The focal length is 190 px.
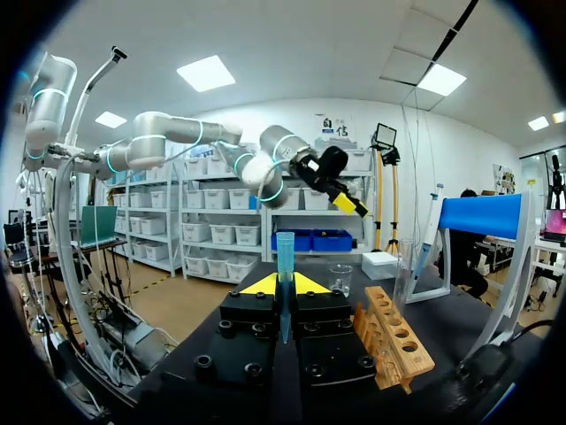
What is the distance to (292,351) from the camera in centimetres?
25.3

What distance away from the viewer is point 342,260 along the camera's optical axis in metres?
2.21

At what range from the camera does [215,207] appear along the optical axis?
2114 mm

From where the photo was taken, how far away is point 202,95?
2.21m

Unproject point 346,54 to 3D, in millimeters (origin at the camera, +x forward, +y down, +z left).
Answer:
(1442, -1661, -645)

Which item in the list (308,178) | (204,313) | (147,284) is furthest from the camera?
(147,284)

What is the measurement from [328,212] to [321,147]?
1.00m

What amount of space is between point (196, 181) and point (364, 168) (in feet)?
7.62

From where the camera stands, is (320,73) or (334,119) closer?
(320,73)

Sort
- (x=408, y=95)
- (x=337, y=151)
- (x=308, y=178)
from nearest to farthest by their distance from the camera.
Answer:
1. (x=337, y=151)
2. (x=308, y=178)
3. (x=408, y=95)

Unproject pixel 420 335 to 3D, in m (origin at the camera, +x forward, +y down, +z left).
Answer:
(0.225, 0.247, -0.259)

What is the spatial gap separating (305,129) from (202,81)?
5.234 ft

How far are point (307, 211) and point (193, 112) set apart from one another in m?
2.62

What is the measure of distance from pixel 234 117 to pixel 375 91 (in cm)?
215.6

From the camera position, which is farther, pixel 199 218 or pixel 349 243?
pixel 199 218

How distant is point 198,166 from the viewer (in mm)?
2133

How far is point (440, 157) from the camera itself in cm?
215.7

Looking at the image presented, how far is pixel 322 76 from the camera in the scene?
75.38 inches

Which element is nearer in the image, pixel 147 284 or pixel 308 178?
pixel 308 178

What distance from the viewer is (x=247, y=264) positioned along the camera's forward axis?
2.07 metres

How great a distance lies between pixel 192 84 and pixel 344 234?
9.052 feet

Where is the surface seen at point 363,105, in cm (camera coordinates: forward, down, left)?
(233.3, -152.6, -115.8)

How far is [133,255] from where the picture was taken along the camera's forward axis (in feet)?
7.79
